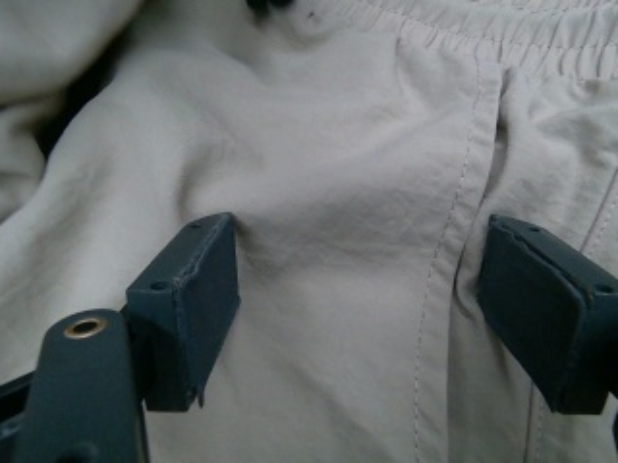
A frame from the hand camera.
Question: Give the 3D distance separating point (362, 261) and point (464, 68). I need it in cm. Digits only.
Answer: 7.5

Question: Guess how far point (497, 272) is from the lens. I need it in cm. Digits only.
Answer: 8.8

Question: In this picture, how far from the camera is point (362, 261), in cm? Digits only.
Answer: 10.3

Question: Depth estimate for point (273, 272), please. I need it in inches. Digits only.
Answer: 4.1

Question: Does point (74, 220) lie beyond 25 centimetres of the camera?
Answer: no

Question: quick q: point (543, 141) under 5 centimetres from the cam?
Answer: no

